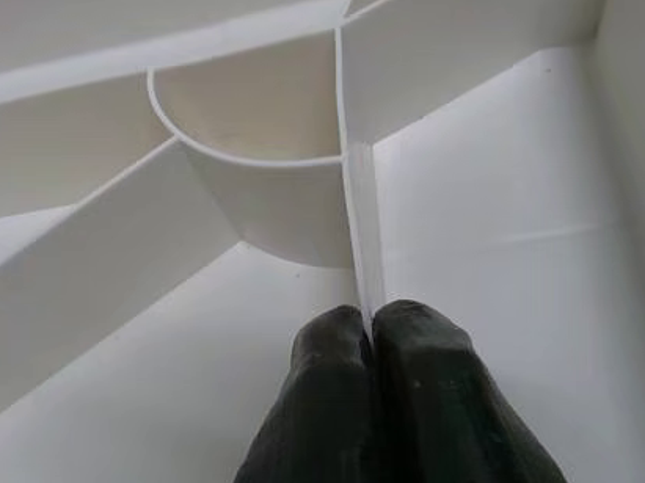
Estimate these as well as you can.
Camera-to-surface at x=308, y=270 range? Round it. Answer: ~14 centimeters
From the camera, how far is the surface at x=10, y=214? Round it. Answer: ~17 centimeters
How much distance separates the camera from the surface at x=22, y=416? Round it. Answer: ~14 centimeters
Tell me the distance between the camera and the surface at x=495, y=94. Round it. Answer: ~15 centimeters
